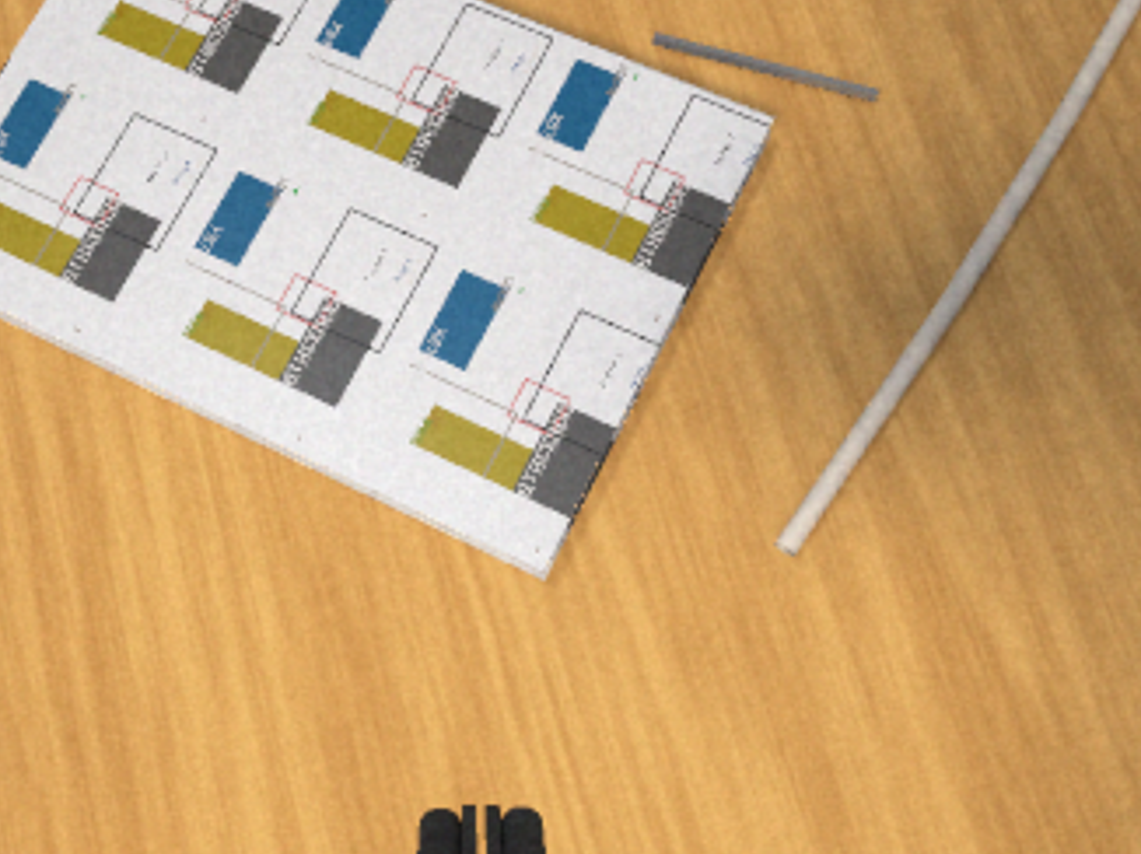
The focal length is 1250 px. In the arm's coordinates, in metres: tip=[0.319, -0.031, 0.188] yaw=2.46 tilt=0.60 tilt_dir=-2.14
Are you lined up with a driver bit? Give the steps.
Driver bit: pixel (764, 68)
Spot straight below the gripper: (534, 845)
Gap right in the image ≈ 0.063 m
Gap up in the image ≈ 0.193 m
Image right, in the arm's axes = (cos(yaw), sin(yaw)) = (cos(2.46), sin(2.46)) = (-0.777, 0.630)
Image up, in the arm's axes = (-sin(yaw), cos(yaw)) = (-0.630, -0.777)
Move = gap right × image right + gap up × image up = 0.063 × (-0.777, 0.630) + 0.193 × (-0.630, -0.777) = (-0.171, -0.110) m
Goal = tip + move = (0.319, -0.031) + (-0.171, -0.110) = (0.148, -0.141) m
Length of the move = √((-0.171)² + (-0.110)²) = 0.203 m
Lined up (within 0.02 m)? 0.203 ≥ 0.02, so no
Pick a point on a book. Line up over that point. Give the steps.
Book: pixel (337, 211)
Spot straight below the gripper: (534, 845)
Gap right in the image ≈ -0.046 m
Gap up in the image ≈ 0.155 m
Image right, in the arm's axes = (cos(yaw), sin(yaw)) = (cos(2.46), sin(2.46)) = (-0.777, 0.630)
Image up, in the arm's axes = (-sin(yaw), cos(yaw)) = (-0.630, -0.777)
Move = gap right × image right + gap up × image up = -0.046 × (-0.777, 0.630) + 0.155 × (-0.630, -0.777) = (-0.062, -0.149) m
Goal = tip + move = (0.319, -0.031) + (-0.062, -0.149) = (0.257, -0.180) m
Length of the move = √((-0.062)² + (-0.149)²) = 0.161 m
Lined up before the move (within 0.02 m)? 0.161 ≥ 0.02, so no
